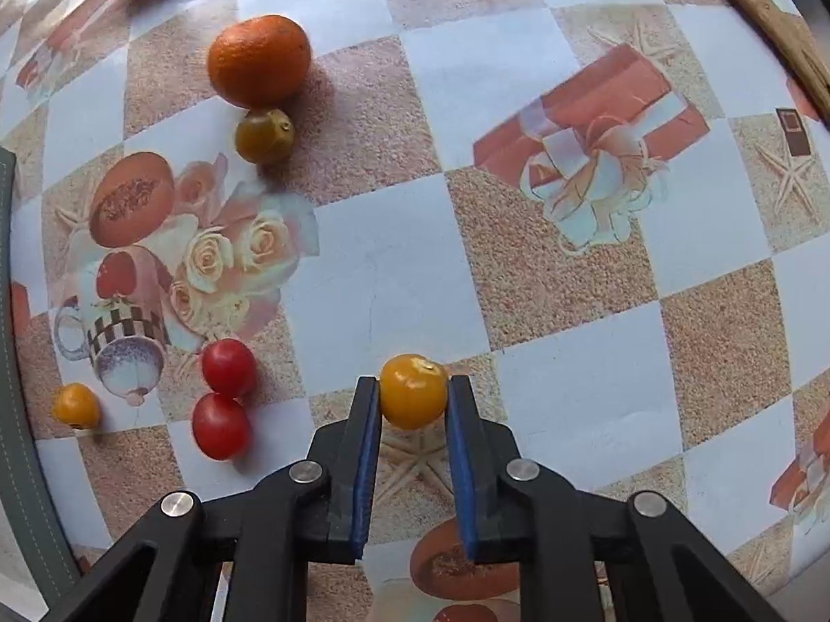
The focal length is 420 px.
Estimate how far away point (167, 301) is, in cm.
14.8
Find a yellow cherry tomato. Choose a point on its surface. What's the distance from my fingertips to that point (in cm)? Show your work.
Where the fingertips would meet: pixel (414, 401), depth ≈ 12.9 cm
Yellow cherry tomato: pixel (411, 381), depth ≈ 11.2 cm
Ahead = object depth - fingertip depth = 11.2 - 12.9 = -1.7 cm
Right of the fingertips ≈ -0.1 cm
Down from the fingertips ≈ -1.1 cm
Total distance = √(ahead² + right² + down²) = √((-1.7)² + (-0.1)² + (-1.1)²) = 2.0 cm
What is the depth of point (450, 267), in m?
0.14
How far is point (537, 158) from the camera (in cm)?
14.1
